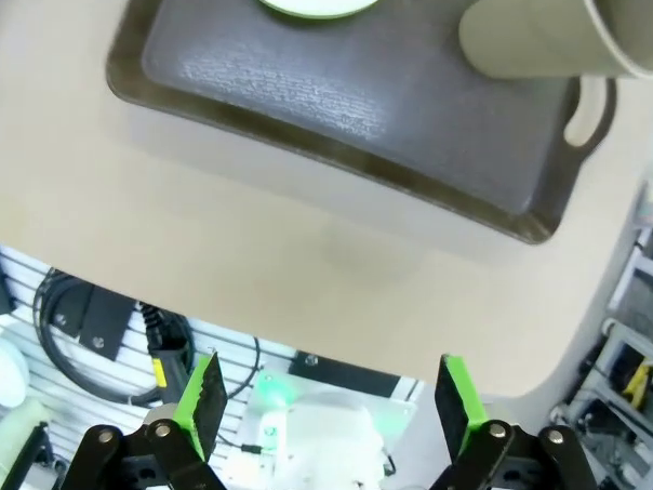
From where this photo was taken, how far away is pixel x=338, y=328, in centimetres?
around 33.8 cm
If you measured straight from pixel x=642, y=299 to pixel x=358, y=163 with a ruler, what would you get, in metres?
around 2.017 m
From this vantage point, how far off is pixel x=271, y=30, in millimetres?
around 256 mm
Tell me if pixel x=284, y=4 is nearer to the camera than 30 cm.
yes
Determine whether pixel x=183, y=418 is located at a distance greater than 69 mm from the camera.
yes
